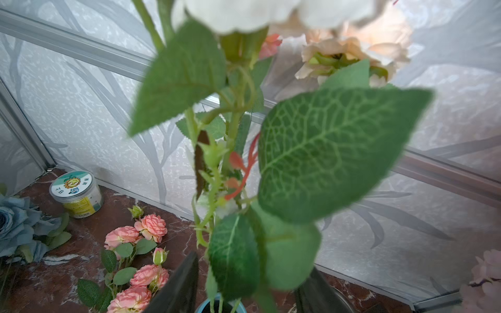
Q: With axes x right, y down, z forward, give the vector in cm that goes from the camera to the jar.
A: -40.7, 7.4, 42.4
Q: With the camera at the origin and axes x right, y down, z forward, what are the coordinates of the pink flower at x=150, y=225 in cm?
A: -23.0, 15.4, 43.0
